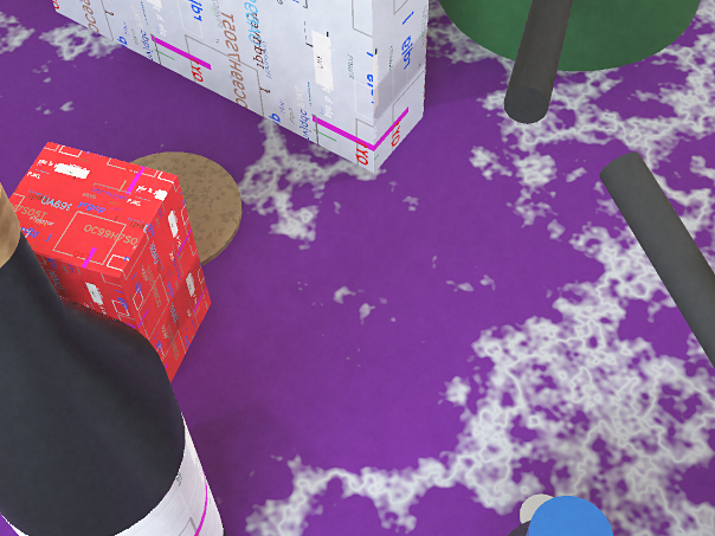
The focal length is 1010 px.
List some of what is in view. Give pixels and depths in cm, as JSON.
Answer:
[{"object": "bottle", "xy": [51, 386], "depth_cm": 30.8}, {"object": "box", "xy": [116, 244], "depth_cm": 47.4}]

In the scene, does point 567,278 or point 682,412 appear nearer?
point 682,412

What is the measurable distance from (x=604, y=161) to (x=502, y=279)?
116 mm

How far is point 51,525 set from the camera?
1.131 feet

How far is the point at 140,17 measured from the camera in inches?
26.78

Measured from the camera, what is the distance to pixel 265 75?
64.1 centimetres

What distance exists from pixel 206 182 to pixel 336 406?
0.586 ft

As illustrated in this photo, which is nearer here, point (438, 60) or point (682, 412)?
point (682, 412)

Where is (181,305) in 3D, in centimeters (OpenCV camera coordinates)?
(-9.6, 2.1, 55.0)

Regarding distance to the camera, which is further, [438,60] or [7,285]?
[438,60]

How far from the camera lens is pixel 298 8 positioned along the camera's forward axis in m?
0.574

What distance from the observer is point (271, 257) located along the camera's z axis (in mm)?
614

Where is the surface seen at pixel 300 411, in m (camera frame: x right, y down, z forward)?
(-0.032, 0.079, 0.555)

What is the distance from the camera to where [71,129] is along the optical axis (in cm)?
67.8

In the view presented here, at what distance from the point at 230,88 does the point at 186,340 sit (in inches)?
7.64

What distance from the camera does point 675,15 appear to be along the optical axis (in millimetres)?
683

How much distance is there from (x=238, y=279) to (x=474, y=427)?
167 mm

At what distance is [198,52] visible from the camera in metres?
0.669
